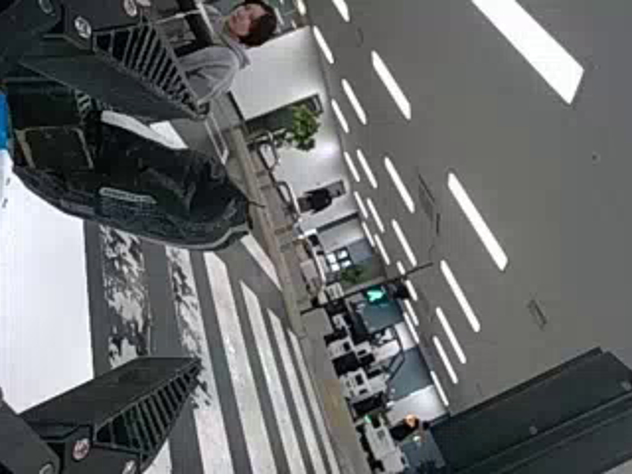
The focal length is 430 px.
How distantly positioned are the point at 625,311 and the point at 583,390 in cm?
172.5

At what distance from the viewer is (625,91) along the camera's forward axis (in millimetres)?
2002

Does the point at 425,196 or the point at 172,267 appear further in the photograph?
the point at 425,196

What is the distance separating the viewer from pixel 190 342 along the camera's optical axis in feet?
9.38

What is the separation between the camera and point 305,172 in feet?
27.22

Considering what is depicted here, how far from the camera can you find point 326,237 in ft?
27.54

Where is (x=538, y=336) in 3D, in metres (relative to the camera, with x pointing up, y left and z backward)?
(-1.031, -2.291, -4.224)

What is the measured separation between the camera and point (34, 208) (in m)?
0.60

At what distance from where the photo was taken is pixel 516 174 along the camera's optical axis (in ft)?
11.27

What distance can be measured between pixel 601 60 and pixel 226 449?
10.174ft

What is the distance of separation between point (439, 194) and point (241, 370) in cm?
352.7

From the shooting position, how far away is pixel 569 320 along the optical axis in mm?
3445

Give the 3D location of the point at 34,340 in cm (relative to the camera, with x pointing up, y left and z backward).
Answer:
(-11.5, 30.9, -50.1)

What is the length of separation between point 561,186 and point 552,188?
120mm

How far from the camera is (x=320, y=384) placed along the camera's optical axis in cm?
709.8

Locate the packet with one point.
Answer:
(160, 198)

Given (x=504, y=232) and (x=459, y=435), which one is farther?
(x=504, y=232)

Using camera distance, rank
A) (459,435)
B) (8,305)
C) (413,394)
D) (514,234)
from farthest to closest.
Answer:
(413,394), (514,234), (459,435), (8,305)
